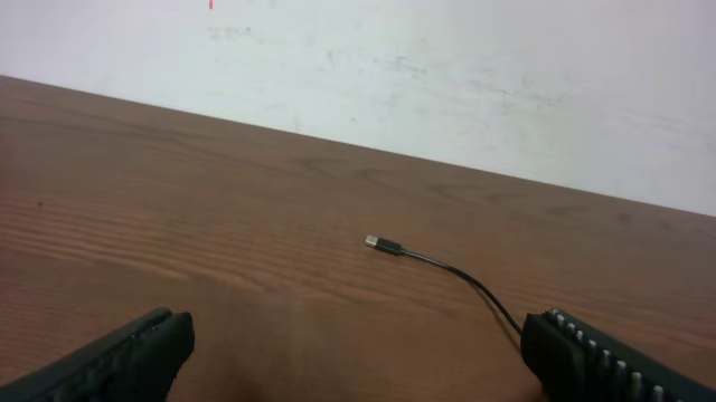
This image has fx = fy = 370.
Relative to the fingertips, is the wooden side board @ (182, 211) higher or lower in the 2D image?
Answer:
Higher
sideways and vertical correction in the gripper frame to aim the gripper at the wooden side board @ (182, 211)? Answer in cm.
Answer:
Left: 18.5 centimetres, down: 10.3 centimetres
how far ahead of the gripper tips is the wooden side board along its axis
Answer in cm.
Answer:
Roughly 26.3 centimetres
